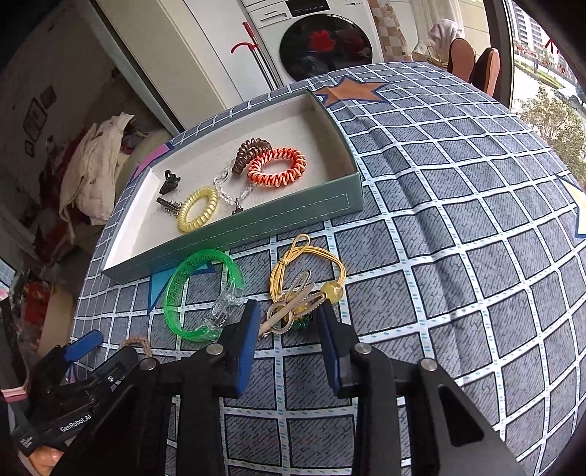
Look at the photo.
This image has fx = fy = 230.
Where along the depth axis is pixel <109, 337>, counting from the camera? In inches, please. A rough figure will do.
It's 7 in away.
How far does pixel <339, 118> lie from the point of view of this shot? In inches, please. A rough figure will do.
Estimated at 10 in.
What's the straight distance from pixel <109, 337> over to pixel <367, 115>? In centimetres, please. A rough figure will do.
The distance is about 41 cm.
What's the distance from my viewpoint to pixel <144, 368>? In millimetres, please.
Roughly 62 mm from the viewpoint.
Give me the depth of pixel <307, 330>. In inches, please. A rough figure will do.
About 5 in.
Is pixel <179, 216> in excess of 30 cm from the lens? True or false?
False
